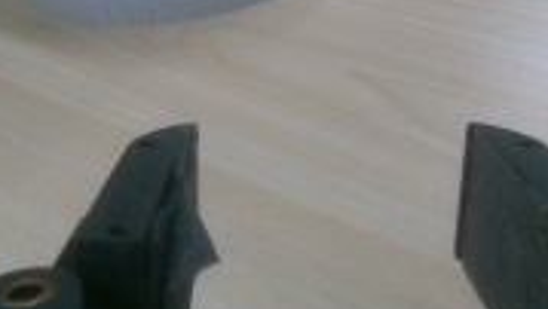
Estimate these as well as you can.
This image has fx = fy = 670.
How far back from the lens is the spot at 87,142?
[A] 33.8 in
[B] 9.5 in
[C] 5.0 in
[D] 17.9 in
B
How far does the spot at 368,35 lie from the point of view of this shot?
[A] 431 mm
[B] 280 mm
B
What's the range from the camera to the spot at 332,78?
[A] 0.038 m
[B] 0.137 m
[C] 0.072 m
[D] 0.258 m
D
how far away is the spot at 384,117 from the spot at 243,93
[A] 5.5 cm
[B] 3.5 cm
A
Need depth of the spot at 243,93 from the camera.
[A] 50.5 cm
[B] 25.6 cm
B
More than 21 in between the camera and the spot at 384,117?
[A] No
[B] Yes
A
